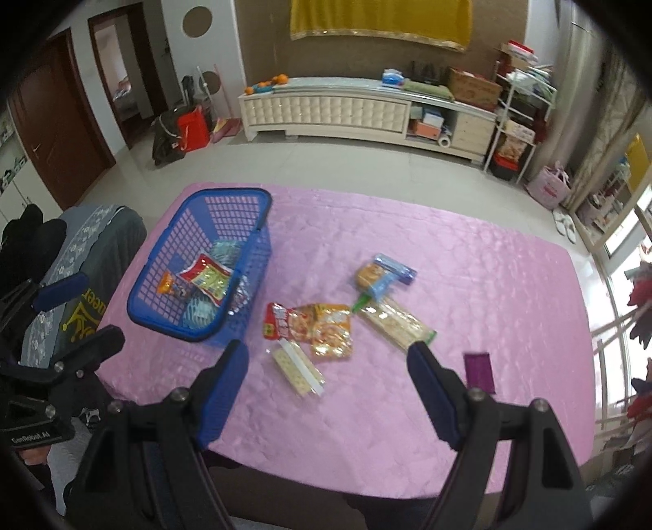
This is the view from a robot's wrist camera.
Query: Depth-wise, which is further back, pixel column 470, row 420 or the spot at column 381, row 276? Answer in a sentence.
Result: Of the two, pixel column 470, row 420 and the spot at column 381, row 276, the farther is the spot at column 381, row 276.
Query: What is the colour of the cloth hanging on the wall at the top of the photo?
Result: The cloth hanging on the wall is yellow.
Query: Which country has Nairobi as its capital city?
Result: Nairobi is the capital city of Kenya.
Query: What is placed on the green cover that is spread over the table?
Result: The table cover is pink rather than green, and it holds a basket and several packets.
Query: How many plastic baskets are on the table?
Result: One basket.
